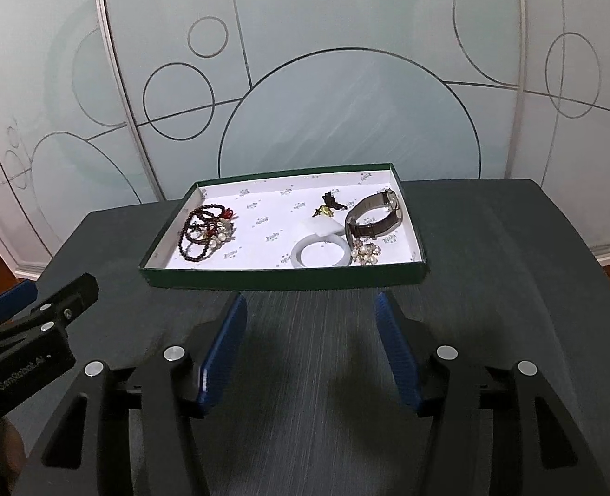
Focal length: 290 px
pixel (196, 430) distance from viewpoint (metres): 0.210
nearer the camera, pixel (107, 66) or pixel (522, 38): pixel (522, 38)
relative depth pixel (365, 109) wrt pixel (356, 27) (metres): 0.093
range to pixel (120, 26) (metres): 0.311
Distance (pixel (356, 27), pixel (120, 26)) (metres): 0.413
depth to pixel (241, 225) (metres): 0.413
